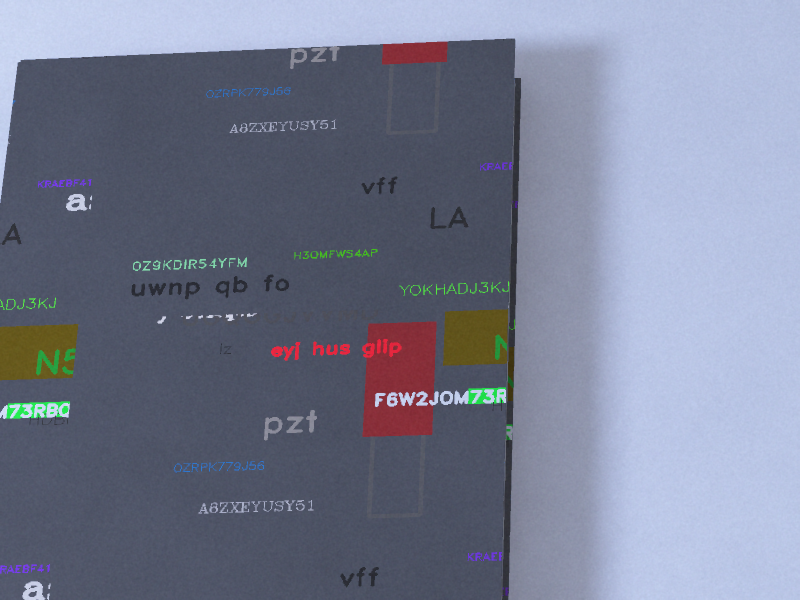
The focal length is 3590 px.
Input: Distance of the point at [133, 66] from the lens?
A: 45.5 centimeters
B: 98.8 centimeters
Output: B
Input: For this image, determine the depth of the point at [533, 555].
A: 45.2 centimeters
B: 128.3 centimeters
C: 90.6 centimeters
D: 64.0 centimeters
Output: C
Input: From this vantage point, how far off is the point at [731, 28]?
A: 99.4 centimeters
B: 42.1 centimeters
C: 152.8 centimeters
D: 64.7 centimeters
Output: A
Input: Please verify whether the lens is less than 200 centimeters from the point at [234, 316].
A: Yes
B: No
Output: A
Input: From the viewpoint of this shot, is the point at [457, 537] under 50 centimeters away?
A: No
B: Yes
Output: A
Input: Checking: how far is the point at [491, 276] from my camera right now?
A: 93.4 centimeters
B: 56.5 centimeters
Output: A
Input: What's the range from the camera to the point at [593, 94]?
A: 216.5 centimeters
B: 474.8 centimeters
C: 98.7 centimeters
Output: C
